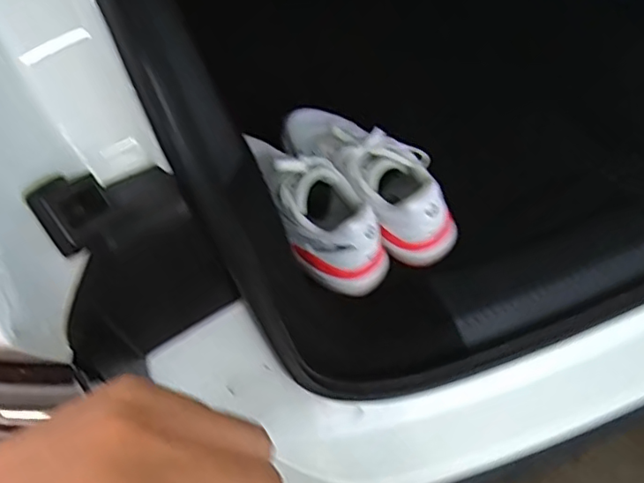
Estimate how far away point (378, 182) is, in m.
0.663
